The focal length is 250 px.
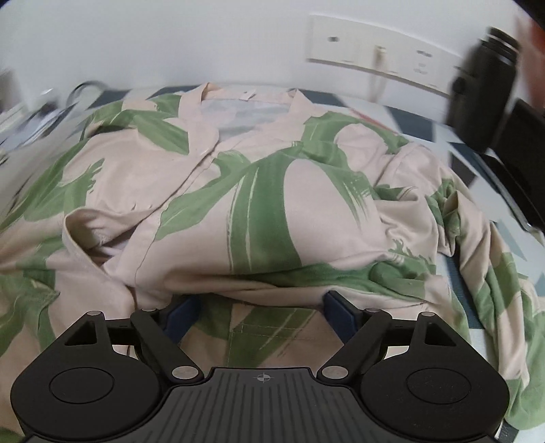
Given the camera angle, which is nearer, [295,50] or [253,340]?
[253,340]

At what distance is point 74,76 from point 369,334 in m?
0.78

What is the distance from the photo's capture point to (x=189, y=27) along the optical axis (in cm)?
35.5

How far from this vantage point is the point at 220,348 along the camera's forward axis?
0.12 meters

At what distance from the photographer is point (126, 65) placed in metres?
0.42

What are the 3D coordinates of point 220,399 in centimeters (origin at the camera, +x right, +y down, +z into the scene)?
(-0.9, 3.6, 4.8)

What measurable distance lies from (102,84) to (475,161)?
801 mm

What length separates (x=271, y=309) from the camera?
133 mm

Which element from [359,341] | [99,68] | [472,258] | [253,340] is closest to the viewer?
[359,341]

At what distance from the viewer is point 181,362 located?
61 millimetres

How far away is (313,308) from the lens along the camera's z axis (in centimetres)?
13.0

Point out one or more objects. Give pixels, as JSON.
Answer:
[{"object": "shirt", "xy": [258, 190]}]

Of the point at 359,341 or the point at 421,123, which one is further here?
the point at 421,123

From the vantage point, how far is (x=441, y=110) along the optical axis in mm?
371

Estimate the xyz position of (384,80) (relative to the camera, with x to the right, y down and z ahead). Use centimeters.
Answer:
(22.5, -28.6, 36.8)

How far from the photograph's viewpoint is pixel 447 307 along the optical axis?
0.432ft

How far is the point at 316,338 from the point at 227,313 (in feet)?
0.16
